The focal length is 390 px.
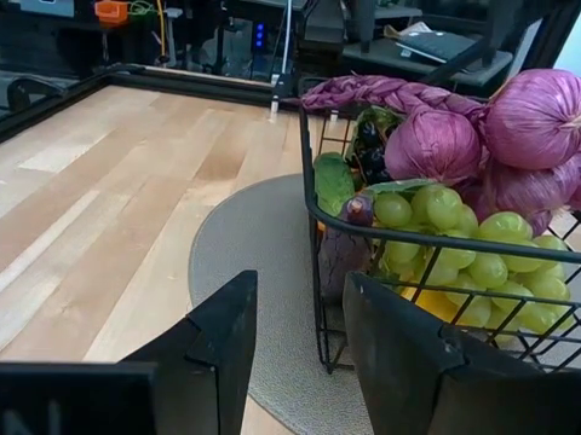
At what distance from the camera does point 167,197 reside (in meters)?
0.42

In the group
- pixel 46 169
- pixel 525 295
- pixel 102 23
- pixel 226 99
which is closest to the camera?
pixel 525 295

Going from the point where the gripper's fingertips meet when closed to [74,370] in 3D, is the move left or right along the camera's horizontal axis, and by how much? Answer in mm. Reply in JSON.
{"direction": "left", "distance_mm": 22}

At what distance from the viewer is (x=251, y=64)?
2.40 m

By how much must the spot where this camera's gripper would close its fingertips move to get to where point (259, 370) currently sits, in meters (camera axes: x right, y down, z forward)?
(-0.024, 0.080, 0.144)

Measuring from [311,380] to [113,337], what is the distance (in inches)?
5.44

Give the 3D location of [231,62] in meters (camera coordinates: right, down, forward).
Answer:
(-0.359, -0.941, 2.356)

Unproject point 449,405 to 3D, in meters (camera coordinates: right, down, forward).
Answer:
(0.023, 0.027, 0.057)

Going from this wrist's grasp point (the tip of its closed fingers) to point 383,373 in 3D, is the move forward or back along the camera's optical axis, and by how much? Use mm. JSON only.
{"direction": "back", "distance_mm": 31}

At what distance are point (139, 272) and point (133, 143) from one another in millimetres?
272

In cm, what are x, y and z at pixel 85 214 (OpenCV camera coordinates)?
(-20.4, -0.3, 37.6)

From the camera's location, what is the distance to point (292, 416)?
23.1 centimetres

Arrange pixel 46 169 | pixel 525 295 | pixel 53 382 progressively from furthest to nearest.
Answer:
pixel 46 169 > pixel 525 295 > pixel 53 382

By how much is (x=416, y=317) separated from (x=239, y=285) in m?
0.04

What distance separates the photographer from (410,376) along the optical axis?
0.222 ft

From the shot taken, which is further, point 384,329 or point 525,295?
point 525,295

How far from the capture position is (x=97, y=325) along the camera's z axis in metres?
0.27

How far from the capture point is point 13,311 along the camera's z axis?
270 mm

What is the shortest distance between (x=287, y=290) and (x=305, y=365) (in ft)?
0.24

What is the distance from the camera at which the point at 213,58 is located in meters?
2.27

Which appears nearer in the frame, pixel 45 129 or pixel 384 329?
pixel 384 329

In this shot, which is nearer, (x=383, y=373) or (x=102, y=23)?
(x=383, y=373)

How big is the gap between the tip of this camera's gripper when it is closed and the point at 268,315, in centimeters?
19.6

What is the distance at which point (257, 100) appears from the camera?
0.71 m

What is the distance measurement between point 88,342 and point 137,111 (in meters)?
0.47

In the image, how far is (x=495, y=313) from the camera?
0.846ft

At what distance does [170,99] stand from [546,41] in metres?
0.64
